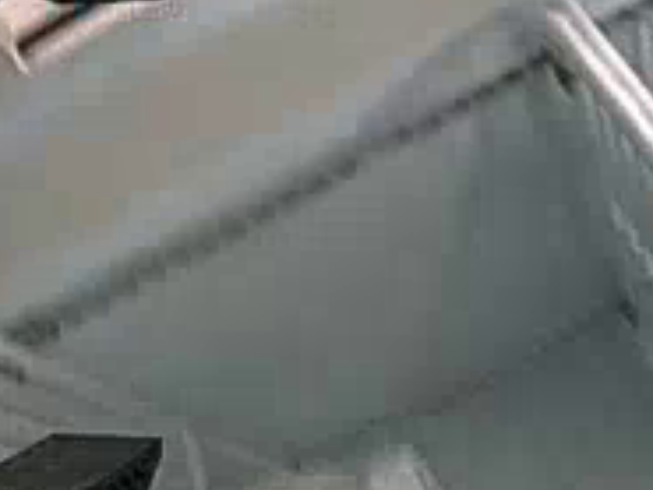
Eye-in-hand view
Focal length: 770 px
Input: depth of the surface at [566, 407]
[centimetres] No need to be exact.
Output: 55 cm
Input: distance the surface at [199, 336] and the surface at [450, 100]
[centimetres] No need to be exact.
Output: 18 cm
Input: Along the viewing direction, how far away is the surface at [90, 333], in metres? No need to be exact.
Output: 0.38 m
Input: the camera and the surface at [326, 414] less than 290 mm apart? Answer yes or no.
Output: no
